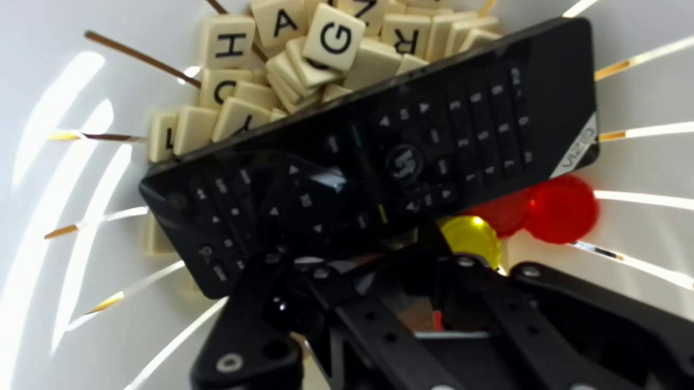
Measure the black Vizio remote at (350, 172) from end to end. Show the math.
True span: about 15.8 cm
Edge pixels: (170, 238), (594, 83)
Apparent span = sqrt((594 - 170)^2 + (238 - 83)^2) = 451 px
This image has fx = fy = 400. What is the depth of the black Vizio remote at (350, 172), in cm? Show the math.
Depth = focal length * true span / apparent span = 400 * 15.8 / 451 = 14.0 cm
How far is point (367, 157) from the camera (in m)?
0.139
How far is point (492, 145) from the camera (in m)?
0.142
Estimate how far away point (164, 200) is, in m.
0.135
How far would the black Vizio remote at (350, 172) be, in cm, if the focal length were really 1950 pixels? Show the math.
Depth = focal length * true span / apparent span = 1950 * 15.8 / 451 = 68.3 cm
